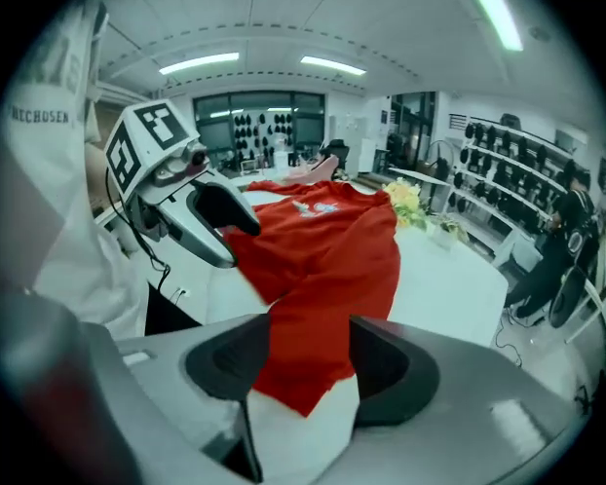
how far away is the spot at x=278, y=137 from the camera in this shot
Roughly 3.185 m from the viewpoint.

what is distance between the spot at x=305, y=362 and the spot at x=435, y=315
I get 0.197 m.

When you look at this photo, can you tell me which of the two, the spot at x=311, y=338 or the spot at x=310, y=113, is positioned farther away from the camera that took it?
Farther: the spot at x=310, y=113

